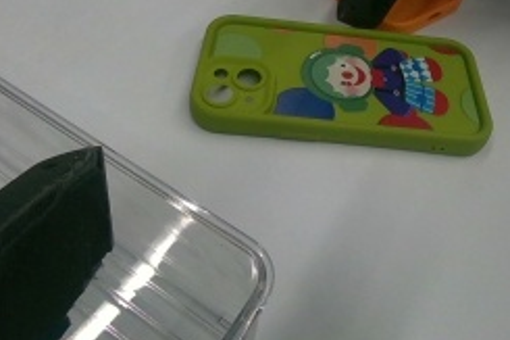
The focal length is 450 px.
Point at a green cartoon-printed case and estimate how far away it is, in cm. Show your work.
Position in the image: (296, 80)
Edges: (196, 71), (484, 98)
Apparent size = sqrt((484 - 196)^2 + (98 - 71)^2) = 289 px
Actual size: about 15.0 cm
Depth = focal length * actual size / apparent size = 450 * 15.0 / 289 = 23.4 cm
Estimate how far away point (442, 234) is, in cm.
19.7
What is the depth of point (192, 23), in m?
0.269
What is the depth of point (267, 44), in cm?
24.7
